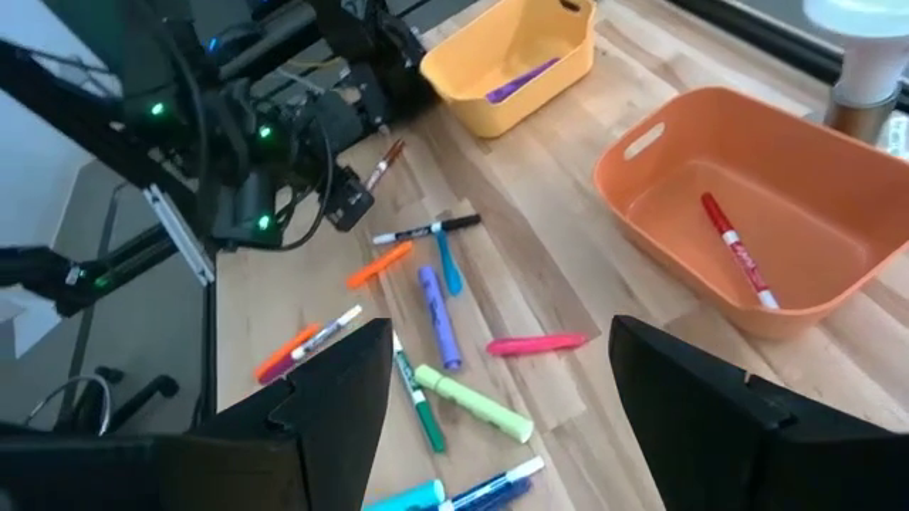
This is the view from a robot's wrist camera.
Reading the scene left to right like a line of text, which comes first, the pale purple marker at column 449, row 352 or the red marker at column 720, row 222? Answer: The pale purple marker.
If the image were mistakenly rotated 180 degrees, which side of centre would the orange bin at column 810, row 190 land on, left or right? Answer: Left.
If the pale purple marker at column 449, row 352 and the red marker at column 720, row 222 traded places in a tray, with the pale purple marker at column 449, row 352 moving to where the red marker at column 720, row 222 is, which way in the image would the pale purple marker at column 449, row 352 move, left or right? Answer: Right.
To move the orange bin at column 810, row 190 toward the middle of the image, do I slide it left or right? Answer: Left.
